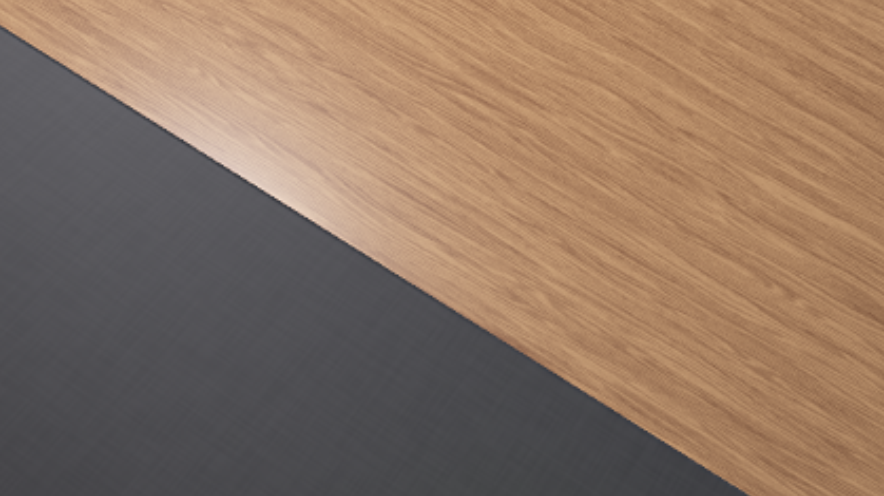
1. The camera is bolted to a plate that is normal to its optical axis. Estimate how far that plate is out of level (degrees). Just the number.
31
